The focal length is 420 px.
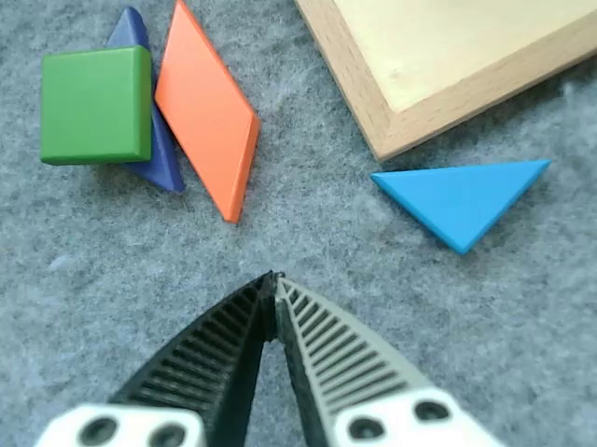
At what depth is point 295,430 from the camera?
128 mm

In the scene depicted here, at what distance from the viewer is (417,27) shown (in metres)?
0.123

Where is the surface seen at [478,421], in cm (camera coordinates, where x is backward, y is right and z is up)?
(-11.7, 5.0, -5.5)

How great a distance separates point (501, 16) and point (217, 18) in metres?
0.086

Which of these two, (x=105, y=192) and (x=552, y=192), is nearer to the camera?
(x=552, y=192)

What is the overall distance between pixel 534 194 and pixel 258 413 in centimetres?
10.3

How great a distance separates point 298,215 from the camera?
0.130 meters

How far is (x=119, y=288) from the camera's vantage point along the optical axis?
0.461 ft

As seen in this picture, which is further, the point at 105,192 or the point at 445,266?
the point at 105,192

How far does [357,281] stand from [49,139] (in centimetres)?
10.4

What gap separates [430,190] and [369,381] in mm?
56

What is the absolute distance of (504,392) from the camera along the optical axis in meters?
0.117

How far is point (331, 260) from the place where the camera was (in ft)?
0.418

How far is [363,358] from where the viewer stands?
87 mm

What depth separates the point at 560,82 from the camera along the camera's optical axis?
117 millimetres

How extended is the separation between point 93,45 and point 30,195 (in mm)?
57

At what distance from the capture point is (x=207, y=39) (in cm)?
13.1

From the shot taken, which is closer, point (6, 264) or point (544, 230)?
point (544, 230)

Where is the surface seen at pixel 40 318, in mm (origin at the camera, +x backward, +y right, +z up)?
(-146, -89, -32)

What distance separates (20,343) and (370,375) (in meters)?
0.128

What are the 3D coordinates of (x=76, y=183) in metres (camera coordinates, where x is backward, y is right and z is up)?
(-0.146, -0.076, 0.014)
